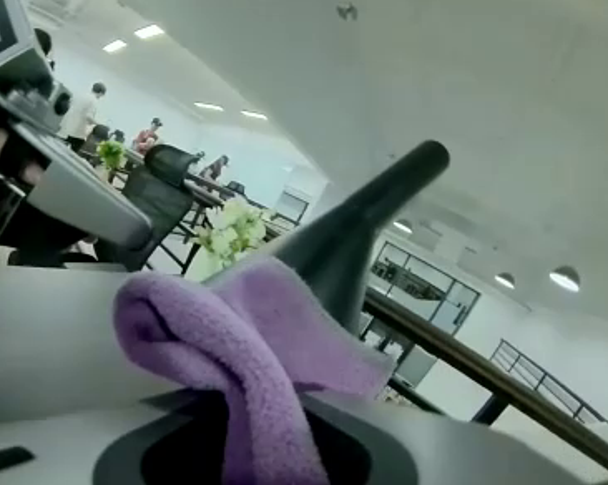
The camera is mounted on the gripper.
Between the surface at (100, 191) and the surface at (475, 195), the nearer to the camera turns out to be the surface at (100, 191).
The Euclidean distance from the surface at (52, 396) to the surface at (278, 72) measures 3.44 metres.
The surface at (52, 396) is at a depth of 0.21 metres.
As the crow flies, the surface at (165, 210) to the surface at (328, 44) is 2.83 metres.
